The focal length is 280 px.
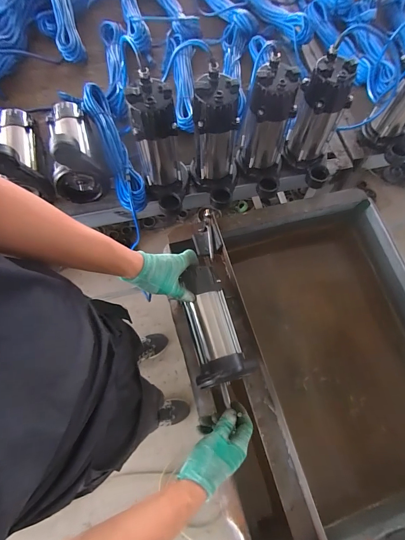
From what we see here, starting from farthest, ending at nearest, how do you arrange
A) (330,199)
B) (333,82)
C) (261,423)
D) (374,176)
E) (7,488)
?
(374,176) → (330,199) → (333,82) → (261,423) → (7,488)

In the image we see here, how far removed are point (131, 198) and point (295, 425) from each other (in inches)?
28.53

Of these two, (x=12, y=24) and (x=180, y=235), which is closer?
(x=180, y=235)

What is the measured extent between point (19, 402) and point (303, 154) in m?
0.762

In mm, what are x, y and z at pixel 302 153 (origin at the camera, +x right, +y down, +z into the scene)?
(258, -284, 737)

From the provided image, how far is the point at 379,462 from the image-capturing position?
0.614 m

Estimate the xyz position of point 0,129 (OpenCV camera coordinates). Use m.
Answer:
(-0.463, -0.316, 0.737)

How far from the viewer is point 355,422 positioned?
2.227ft

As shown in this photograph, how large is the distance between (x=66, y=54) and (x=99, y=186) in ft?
1.516

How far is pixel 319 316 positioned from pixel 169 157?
1.974 feet

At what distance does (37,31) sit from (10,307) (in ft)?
3.518

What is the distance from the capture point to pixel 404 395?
667 mm

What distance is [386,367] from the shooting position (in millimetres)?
702

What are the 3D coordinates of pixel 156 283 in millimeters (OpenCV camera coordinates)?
(-75, 29, 494)

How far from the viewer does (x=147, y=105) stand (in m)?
0.560

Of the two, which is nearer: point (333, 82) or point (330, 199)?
point (333, 82)

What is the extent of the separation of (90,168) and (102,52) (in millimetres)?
489

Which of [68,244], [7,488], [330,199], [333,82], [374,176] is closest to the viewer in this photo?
[7,488]

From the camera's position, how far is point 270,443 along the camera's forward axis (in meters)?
0.512

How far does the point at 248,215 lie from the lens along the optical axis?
29.00 inches

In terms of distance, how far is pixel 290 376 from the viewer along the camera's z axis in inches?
30.03

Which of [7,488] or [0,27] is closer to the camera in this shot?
[7,488]

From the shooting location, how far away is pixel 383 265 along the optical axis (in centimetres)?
73.9
